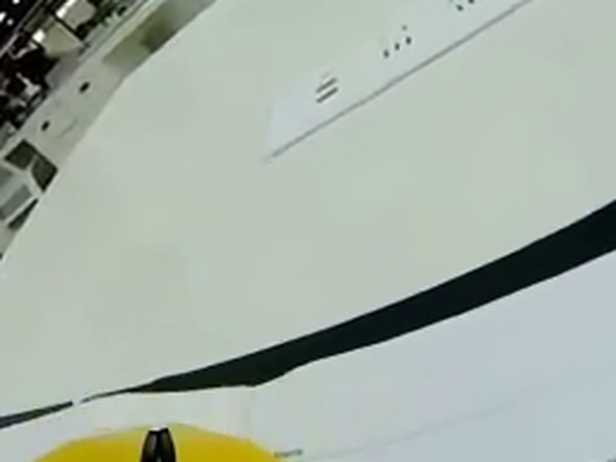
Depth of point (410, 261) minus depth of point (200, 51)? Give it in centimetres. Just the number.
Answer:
-42.5
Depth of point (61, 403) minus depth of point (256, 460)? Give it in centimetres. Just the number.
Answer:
11.7
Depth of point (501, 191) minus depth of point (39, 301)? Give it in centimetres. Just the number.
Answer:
-19.7
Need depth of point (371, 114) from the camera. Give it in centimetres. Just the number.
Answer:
21.4
